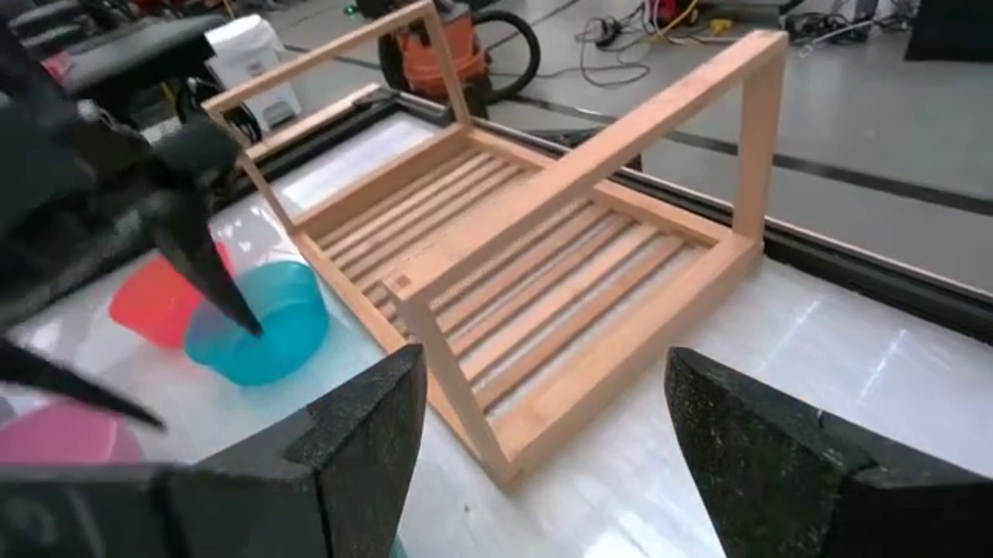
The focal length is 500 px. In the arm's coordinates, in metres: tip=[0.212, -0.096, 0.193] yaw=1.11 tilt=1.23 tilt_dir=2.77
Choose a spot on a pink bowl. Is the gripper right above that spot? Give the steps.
Pink bowl: at (67, 434)
Going straight down, the gripper lands: below the image
Error right in the image ≈ -0.377 m
Error up in the image ≈ 0.131 m
Image right, in the arm's axes = (cos(yaw), sin(yaw)) = (cos(1.11), sin(1.11)) = (0.445, 0.896)
Image up, in the arm's axes = (-sin(yaw), cos(yaw)) = (-0.896, 0.445)
Move = error right × image right + error up × image up = -0.377 × (0.445, 0.896) + 0.131 × (-0.896, 0.445) = (-0.285, -0.279) m
Target = tip + move = (0.212, -0.096) + (-0.285, -0.279) = (-0.073, -0.375) m
Length of the move = √((-0.285)² + (-0.279)²) = 0.399 m
Lined up (within 0.02 m)? 0.399 ≥ 0.02, so no
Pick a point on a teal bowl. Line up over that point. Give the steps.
Teal bowl: at (253, 361)
Going straight down, the gripper lands: below the image
Error right in the image ≈ -0.281 m
Error up in the image ≈ 0.210 m
Image right, in the arm's axes = (cos(yaw), sin(yaw)) = (cos(1.11), sin(1.11)) = (0.445, 0.896)
Image up, in the arm's axes = (-sin(yaw), cos(yaw)) = (-0.896, 0.445)
Move = error right × image right + error up × image up = -0.281 × (0.445, 0.896) + 0.210 × (-0.896, 0.445) = (-0.313, -0.158) m
Target = tip + move = (0.212, -0.096) + (-0.313, -0.158) = (-0.101, -0.254) m
Length of the move = √((-0.313)² + (-0.158)²) = 0.351 m
Lined up to begin with (within 0.02 m)? 0.351 ≥ 0.02, so no
